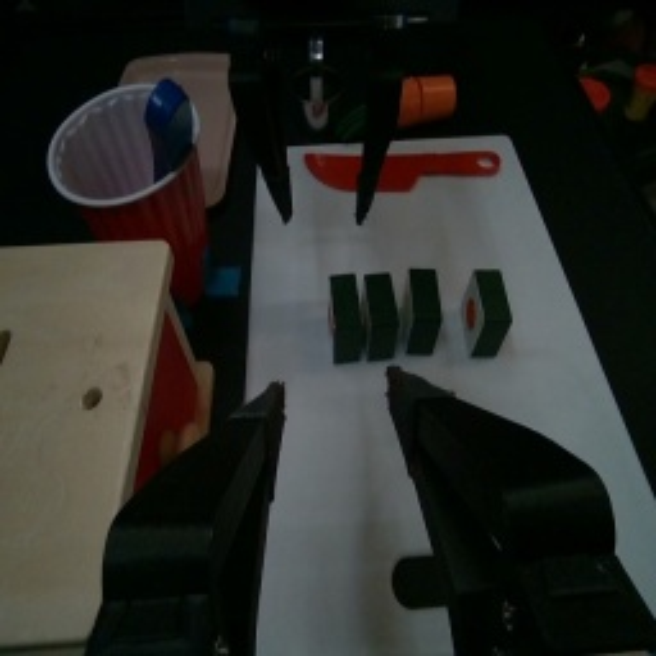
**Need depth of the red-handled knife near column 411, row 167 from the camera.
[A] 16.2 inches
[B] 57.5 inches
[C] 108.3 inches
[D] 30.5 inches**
A

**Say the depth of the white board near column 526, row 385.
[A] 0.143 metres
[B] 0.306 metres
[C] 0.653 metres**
B

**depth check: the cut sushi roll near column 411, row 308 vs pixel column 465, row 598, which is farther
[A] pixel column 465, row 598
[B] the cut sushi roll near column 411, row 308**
B

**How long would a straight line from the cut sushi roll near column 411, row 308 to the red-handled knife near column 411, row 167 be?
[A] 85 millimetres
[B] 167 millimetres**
B

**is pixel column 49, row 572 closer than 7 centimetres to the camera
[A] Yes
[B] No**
B

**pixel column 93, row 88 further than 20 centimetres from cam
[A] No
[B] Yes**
B

